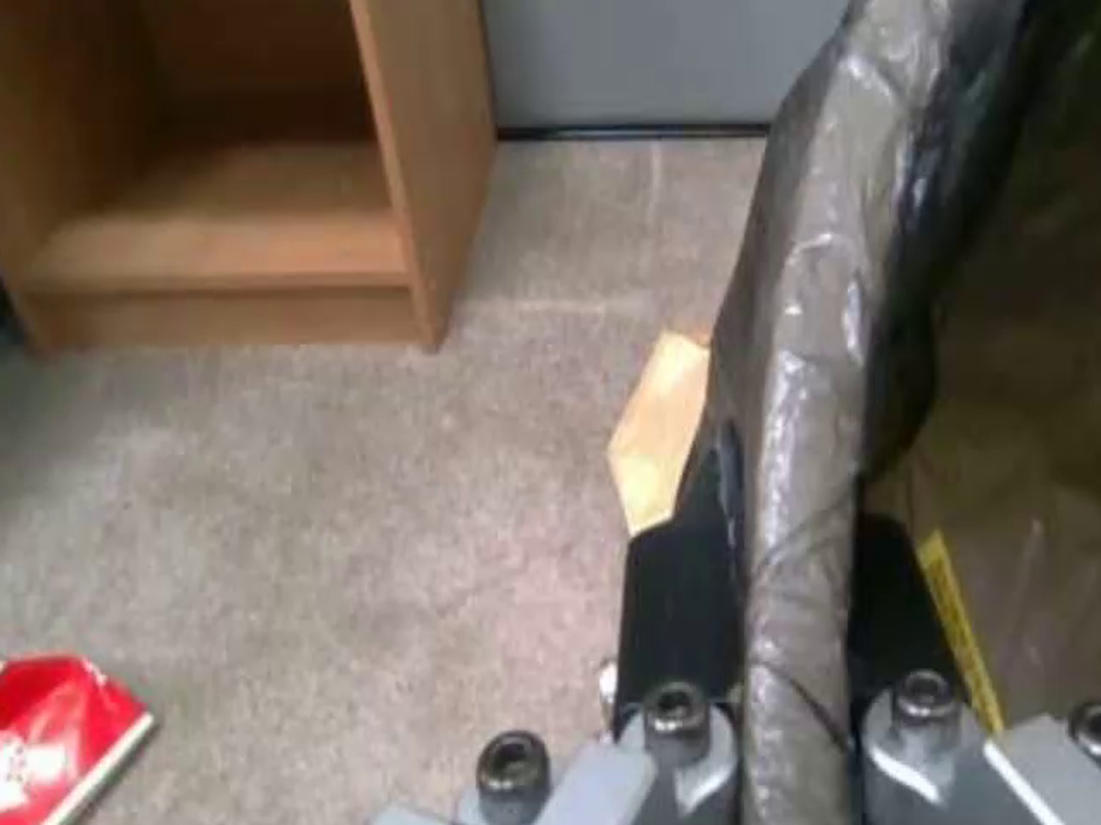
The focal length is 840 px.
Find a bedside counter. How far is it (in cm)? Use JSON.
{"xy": [183, 109], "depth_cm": 97.0}
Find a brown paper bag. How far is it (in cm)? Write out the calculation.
Pixel: (662, 415)
Opposite edges: (625, 526), (686, 332)
Size in pixels = √((686 − 625)² + (526 − 332)²) = 203 px
Real size ≈ 15.6 cm
Depth = focal length × real size / size in pixels = 840 × 15.6 / 203 = 64.6 cm
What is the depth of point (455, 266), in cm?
86.3
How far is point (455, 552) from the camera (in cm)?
67.2
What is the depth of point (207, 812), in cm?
55.9
